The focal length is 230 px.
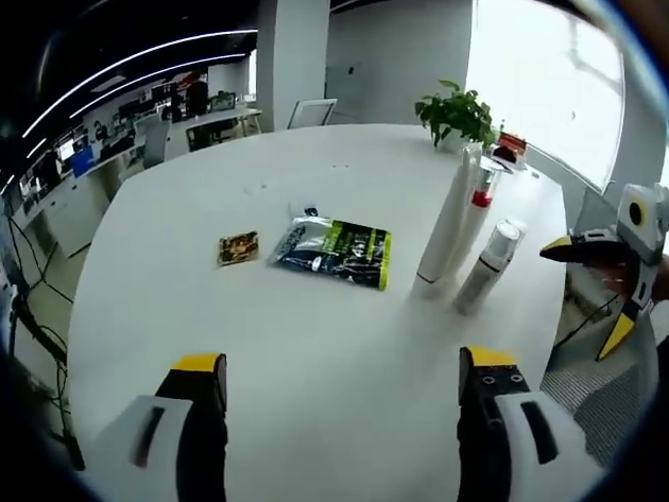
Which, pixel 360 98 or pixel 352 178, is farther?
pixel 360 98

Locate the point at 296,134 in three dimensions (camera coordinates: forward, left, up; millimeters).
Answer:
(893, 170, 516)

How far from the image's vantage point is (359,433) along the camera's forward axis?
14.6 centimetres

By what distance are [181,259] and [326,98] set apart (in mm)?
3794

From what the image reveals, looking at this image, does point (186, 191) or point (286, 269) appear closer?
point (286, 269)

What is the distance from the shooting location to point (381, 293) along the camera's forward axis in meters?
0.267

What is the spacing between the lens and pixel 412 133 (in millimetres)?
1112

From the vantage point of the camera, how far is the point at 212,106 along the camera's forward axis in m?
2.767

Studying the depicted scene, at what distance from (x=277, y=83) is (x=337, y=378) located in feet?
9.540

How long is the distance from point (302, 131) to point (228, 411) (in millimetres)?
1070

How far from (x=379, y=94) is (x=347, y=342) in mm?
3175

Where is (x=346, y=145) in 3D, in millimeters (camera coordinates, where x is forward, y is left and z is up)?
(750, -42, 379)

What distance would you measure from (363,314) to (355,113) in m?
3.405

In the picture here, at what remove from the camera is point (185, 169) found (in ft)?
1.965

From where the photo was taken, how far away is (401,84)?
213.7cm

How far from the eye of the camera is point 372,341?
219 millimetres

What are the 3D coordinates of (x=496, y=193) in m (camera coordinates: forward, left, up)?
(0.557, -0.508, 0.181)

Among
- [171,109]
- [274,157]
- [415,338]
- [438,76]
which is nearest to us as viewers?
[415,338]

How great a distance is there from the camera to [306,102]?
96.8 centimetres

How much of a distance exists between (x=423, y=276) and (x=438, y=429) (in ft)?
0.553

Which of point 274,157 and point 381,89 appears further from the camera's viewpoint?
point 381,89

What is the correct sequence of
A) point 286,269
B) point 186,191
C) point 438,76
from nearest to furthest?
point 286,269 → point 186,191 → point 438,76

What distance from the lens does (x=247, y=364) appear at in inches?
7.52
